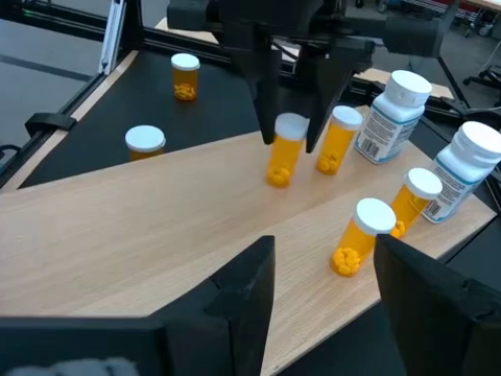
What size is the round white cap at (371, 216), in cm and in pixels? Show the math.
Real size ≈ 2.5 cm
Edges: (355, 212), (395, 223)
Size in the image = √((395 − 355)² + (223 − 212)²) = 41 px
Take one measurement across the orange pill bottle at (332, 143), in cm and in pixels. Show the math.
Real size ≈ 6.5 cm
Edges: (319, 171), (351, 107)
Size in the image = √((351 − 319)² + (171 − 107)²) = 72 px
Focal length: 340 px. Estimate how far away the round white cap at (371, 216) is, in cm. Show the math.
Distance from the camera = focal length × real size / size in the image = 340 × 2.5 / 41 = 20.7 cm
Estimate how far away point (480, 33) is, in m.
3.949
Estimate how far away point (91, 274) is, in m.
0.207
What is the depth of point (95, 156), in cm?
46.4
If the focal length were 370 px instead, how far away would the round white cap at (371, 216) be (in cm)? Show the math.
Distance from the camera = focal length × real size / size in the image = 370 × 2.5 / 41 = 22.6 cm
